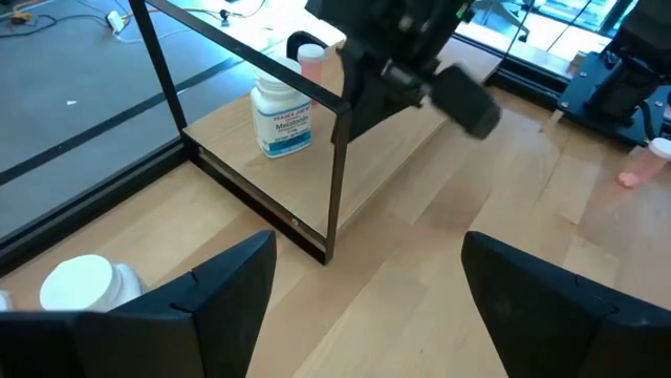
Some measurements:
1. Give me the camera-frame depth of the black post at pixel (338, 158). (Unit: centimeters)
Maybe 20.7 cm.
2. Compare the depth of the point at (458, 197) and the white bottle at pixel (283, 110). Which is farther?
Probably the point at (458, 197).
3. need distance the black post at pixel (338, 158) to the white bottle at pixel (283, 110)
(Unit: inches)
I get 4.6 in.
